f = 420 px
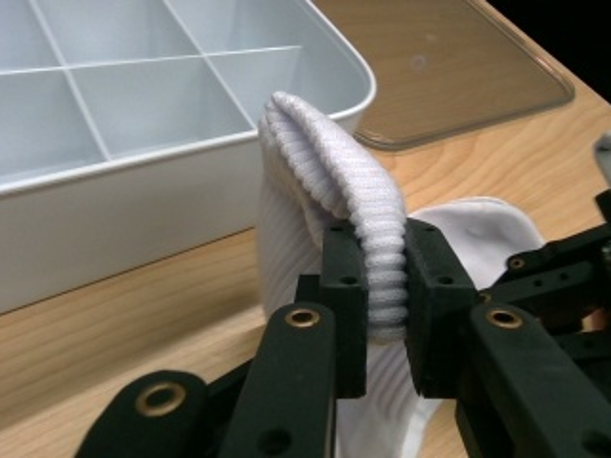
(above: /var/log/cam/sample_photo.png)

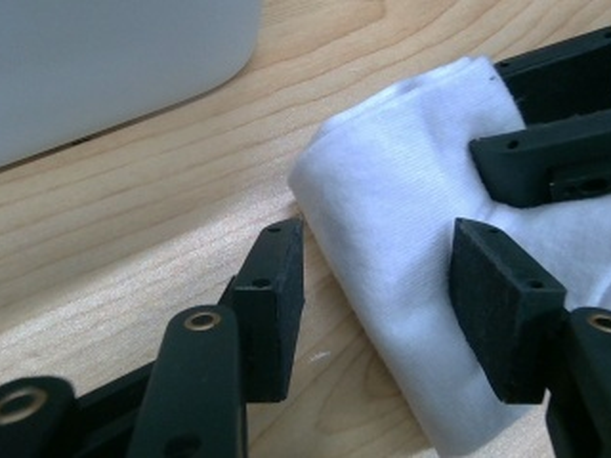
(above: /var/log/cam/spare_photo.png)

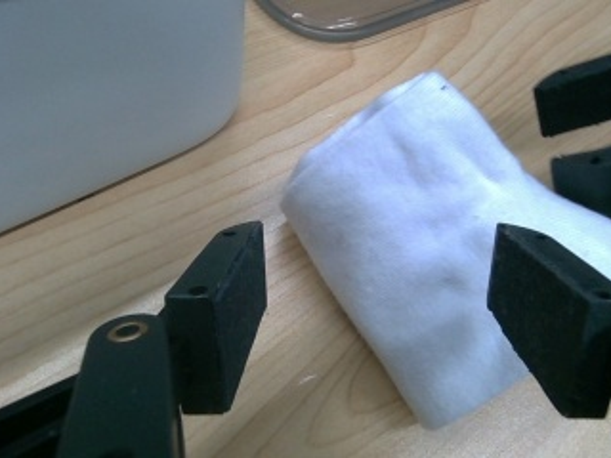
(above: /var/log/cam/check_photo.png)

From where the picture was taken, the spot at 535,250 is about 89 mm away.
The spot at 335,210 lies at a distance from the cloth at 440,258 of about 52 mm.
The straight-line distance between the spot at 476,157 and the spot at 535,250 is 108 mm.
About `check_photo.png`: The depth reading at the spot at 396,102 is 189 mm.
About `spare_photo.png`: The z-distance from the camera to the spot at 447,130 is 151 mm.
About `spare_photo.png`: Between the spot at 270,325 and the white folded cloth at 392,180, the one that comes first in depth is the spot at 270,325.
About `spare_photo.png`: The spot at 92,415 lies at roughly 68 mm from the camera.
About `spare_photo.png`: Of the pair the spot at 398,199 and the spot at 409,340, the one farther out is the spot at 398,199.
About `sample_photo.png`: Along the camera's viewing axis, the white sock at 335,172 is 113 mm out.
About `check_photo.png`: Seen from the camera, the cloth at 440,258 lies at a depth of 180 mm.
